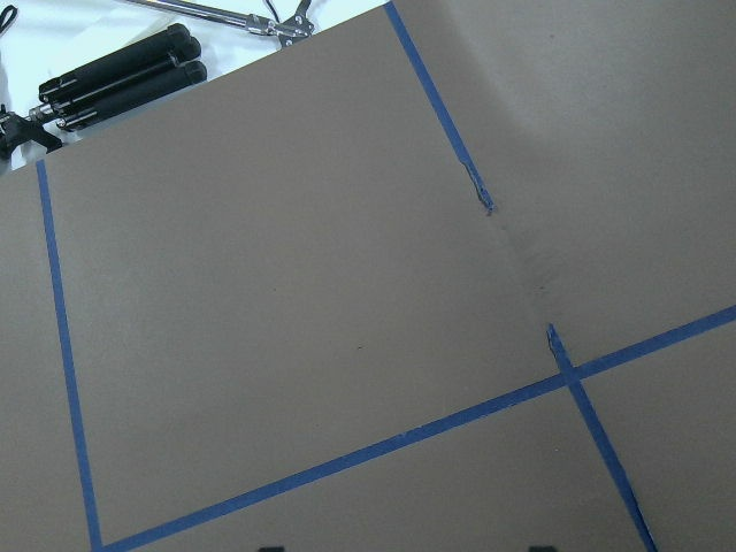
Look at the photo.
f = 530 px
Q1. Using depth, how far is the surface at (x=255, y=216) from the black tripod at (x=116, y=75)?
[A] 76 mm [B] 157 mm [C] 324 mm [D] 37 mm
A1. C

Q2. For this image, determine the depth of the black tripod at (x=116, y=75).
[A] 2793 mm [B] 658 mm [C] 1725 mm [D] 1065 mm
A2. B

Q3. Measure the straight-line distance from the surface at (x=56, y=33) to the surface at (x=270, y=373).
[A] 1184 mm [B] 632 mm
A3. B

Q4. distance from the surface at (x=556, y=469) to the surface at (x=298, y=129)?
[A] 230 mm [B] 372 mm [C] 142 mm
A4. B

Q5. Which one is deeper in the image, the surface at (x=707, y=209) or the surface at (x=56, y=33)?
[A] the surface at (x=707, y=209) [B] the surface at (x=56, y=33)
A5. B

